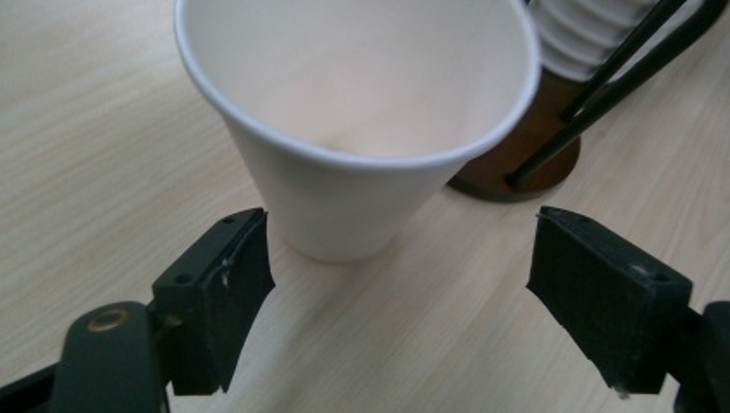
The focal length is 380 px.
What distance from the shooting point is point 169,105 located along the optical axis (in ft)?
0.652

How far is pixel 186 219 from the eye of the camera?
174 mm

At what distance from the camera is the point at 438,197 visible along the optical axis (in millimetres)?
198

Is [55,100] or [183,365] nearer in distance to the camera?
[183,365]

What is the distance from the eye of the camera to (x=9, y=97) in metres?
0.187

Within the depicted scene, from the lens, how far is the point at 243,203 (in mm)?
182

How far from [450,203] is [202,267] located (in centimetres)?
14.9

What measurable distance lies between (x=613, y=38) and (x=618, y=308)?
204 millimetres

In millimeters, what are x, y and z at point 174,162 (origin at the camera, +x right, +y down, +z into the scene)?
(-95, -22, 185)

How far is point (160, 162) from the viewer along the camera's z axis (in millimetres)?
184

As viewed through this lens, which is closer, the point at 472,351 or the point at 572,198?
the point at 472,351

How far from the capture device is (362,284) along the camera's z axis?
0.565 ft

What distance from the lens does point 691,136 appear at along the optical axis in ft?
0.822

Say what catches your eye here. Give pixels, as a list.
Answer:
- cup (362, 110)

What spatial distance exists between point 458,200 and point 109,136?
0.181 meters

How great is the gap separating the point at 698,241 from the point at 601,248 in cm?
20.0

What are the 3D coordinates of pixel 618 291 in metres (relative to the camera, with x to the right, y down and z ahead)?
(0.047, 0.016, 0.069)
